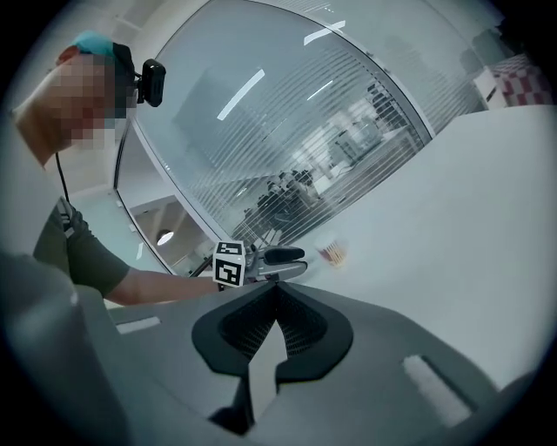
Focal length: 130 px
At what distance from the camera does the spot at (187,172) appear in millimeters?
About 578 mm
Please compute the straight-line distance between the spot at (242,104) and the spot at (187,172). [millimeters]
About 426 mm
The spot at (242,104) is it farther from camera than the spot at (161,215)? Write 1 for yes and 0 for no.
0
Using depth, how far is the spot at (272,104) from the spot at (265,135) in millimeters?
About 123 mm
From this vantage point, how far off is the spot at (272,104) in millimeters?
About 404 mm
